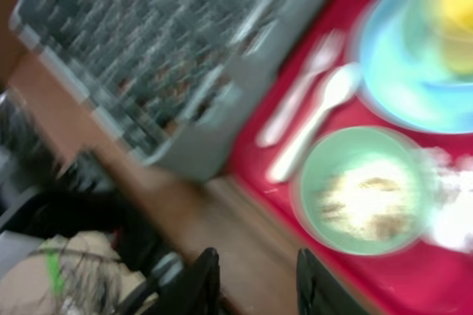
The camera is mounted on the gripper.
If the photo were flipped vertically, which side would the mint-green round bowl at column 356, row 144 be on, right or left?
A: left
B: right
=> B
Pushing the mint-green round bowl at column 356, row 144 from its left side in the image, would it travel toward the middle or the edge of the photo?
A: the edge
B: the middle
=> A
